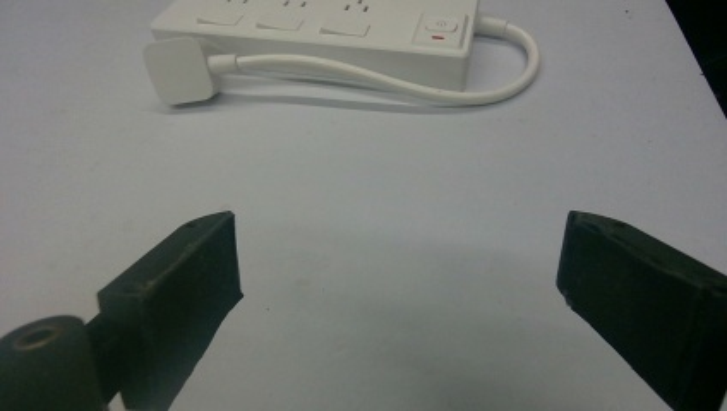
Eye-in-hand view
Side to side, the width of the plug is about 3.6 cm.
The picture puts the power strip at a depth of 22.8 cm.
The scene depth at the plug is 21.9 cm.
